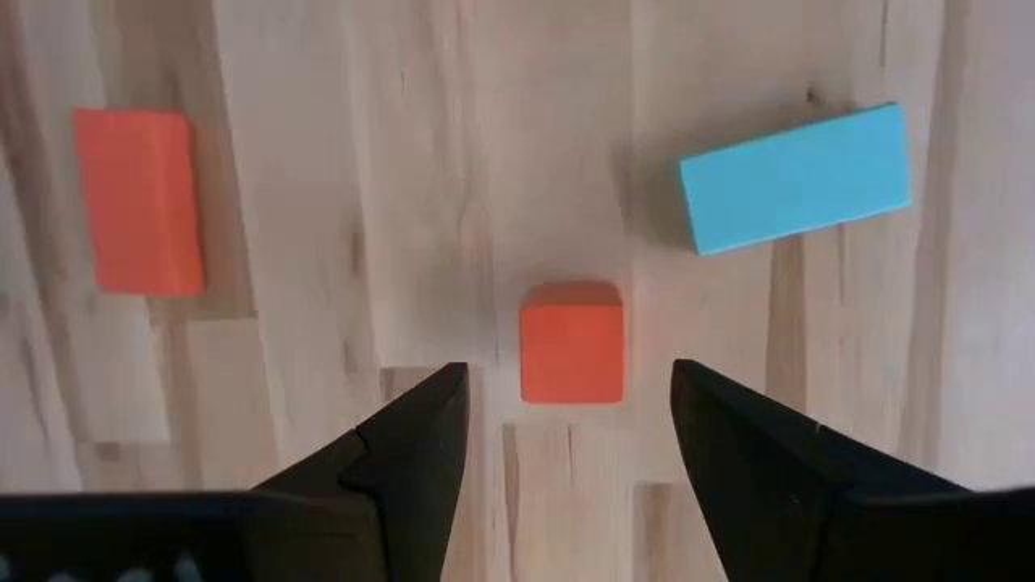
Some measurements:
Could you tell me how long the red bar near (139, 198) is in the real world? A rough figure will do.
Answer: Around 60 millimetres, longest side.
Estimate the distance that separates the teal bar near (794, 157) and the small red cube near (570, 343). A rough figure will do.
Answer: 84 millimetres or so.
